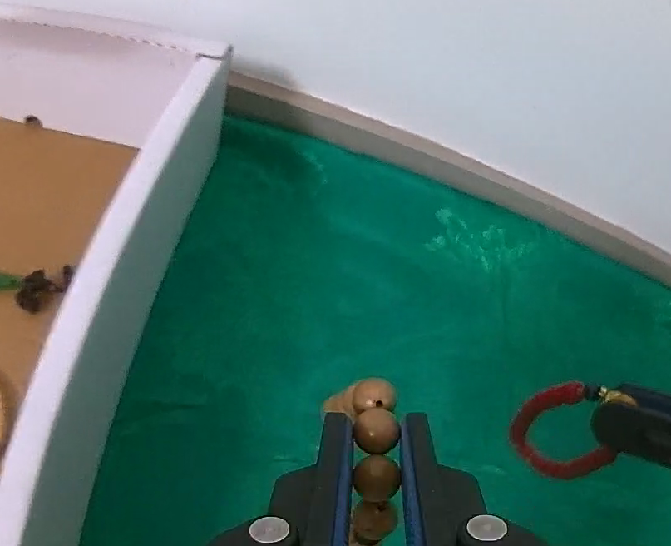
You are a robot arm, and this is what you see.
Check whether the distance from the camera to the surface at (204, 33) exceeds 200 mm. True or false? True.
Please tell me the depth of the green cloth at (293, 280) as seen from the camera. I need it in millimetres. Around 333 mm.
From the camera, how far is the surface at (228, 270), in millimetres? Around 326 mm.
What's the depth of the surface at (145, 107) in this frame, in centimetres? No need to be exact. Around 32 cm.
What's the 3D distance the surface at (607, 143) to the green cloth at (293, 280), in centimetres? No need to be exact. Around 25 cm.
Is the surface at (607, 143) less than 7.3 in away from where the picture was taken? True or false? False.
